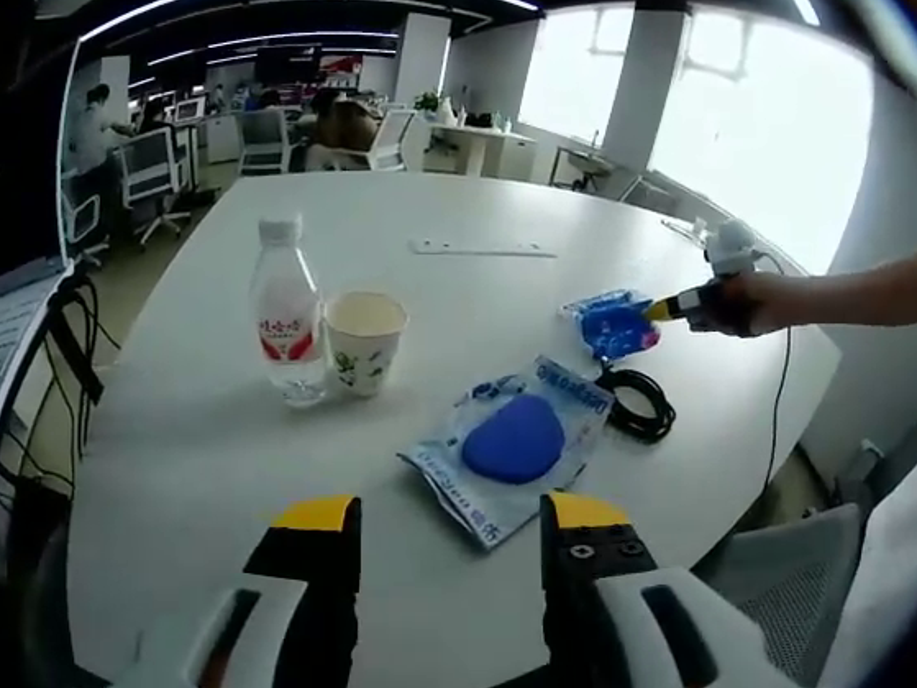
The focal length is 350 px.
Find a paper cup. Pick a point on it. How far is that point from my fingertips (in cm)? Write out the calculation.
Where the fingertips would meet: at (444, 481), depth ~ 12.4 cm
Paper cup: at (363, 321), depth ~ 31.3 cm
Forward = object depth - fingertip depth = 31.3 - 12.4 = 18.9 cm
Right of the fingertips ~ -7.9 cm
Down from the fingertips ~ -7.5 cm
Distance = sqrt(forward**2 + right**2 + down**2) = sqrt(18.9**2 + (-7.9)**2 + (-7.5)**2) = 21.8 cm
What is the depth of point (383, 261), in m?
0.528
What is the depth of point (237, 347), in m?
0.340
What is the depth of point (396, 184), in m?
0.889
